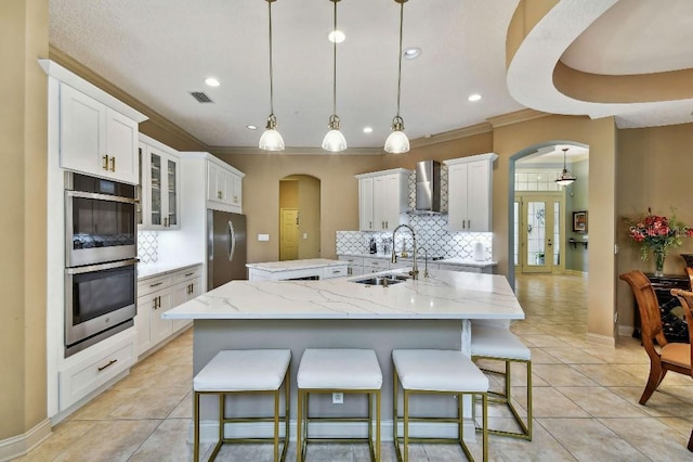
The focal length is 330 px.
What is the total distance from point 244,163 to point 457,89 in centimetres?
409

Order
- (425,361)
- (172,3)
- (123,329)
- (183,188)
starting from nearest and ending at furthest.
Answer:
(425,361), (172,3), (123,329), (183,188)

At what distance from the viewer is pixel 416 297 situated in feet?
6.99

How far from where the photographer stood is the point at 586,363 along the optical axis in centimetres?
322

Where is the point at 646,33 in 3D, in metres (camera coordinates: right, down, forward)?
(2.31, -1.52, 2.53)

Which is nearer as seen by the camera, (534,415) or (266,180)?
(534,415)

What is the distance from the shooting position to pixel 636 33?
254 cm

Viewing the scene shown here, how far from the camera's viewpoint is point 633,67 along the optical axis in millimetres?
3105

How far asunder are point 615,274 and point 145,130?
5.98 metres

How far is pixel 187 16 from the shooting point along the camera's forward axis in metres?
2.39

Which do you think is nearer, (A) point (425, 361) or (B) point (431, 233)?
(A) point (425, 361)

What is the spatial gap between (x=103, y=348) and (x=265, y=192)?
4046mm

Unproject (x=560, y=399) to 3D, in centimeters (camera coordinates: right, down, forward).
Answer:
(166, 130, 255)

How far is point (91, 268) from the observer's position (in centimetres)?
238

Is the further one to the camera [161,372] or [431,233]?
[431,233]

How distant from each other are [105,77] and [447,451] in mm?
4374

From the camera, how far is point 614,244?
3.68 m

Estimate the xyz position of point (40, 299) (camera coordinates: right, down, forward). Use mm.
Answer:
(-1895, 426, 2037)

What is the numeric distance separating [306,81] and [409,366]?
2.94 metres

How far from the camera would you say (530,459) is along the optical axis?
6.19ft

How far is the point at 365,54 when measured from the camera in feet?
9.56

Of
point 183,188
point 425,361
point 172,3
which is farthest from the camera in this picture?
point 183,188

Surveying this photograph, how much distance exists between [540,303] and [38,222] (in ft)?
21.8
